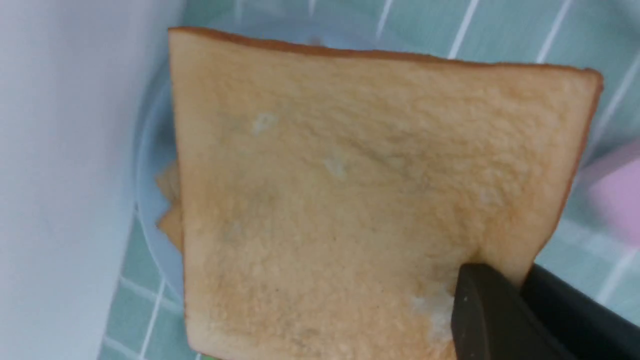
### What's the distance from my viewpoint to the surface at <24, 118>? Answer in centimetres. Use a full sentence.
Looking through the camera, the surface at <24, 118> is about 19.5 cm away.

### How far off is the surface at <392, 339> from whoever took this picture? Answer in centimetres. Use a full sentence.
From the viewpoint of this photo, the surface at <392, 339> is 11.4 cm away.

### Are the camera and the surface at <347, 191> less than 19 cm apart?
Yes.

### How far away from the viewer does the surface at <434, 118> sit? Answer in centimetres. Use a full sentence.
The z-distance from the camera to the surface at <434, 118> is 10.0 cm.

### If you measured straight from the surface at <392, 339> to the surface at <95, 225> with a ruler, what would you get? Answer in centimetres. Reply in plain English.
Straight-line distance, the surface at <392, 339> to the surface at <95, 225>: 22.6 cm.

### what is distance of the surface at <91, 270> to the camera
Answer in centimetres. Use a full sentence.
The surface at <91, 270> lies at roughly 29.2 cm from the camera.

